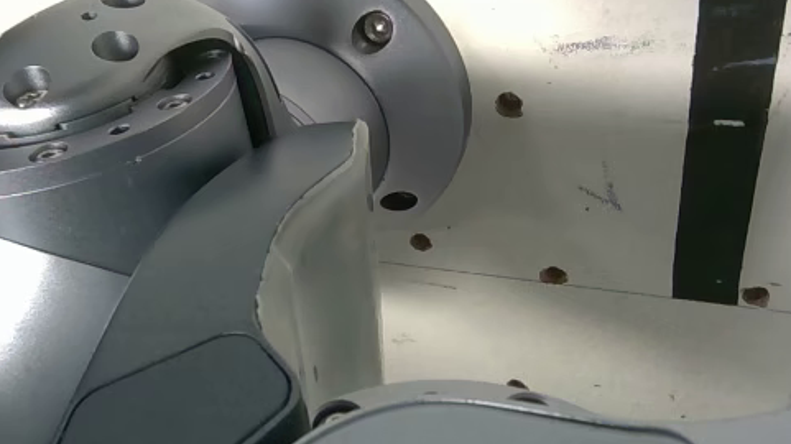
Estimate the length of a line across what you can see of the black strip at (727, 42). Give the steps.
Real size ≈ 2.1 cm
Edges: (696, 37), (778, 50)
Size in pixels = √((778 - 696)² + (50 - 37)²) = 83 px
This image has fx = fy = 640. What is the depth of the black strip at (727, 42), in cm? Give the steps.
Depth = focal length × real size / size in pixels = 640 × 2.1 / 83 = 16.2 cm
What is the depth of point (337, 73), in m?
0.190
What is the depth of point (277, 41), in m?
0.193
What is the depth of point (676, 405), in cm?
24.9
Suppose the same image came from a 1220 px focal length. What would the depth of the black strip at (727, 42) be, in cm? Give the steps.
Depth = focal length × real size / size in pixels = 1220 × 2.1 / 83 = 30.9 cm
